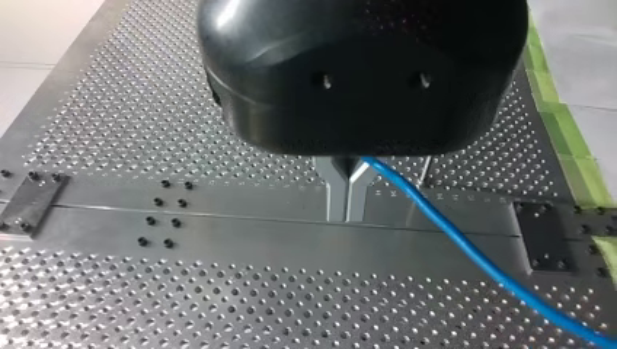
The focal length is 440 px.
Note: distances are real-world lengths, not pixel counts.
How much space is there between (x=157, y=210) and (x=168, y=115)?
18.2cm

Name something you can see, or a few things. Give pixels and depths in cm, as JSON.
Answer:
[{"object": "perforated silver metal desk", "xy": [219, 304], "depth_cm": 46.8}]

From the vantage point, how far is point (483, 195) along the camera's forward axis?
1.891ft

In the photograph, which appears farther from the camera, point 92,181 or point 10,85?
point 10,85

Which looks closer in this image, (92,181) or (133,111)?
(92,181)

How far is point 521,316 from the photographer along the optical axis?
1.539ft

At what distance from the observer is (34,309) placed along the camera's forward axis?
46.1 centimetres

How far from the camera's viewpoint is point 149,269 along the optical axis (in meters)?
0.497

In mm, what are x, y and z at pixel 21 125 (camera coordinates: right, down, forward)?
(-423, -90, 641)

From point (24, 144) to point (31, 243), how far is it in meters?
0.179

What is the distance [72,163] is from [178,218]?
18.4cm

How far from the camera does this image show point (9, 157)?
600 millimetres

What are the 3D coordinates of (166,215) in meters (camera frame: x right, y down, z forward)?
(-0.180, 0.034, 0.543)

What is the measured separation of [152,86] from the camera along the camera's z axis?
27.89 inches

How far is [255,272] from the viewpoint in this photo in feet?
1.623

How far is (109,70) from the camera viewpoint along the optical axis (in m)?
0.735

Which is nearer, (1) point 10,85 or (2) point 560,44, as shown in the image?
(1) point 10,85

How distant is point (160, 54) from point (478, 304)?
63.7 cm
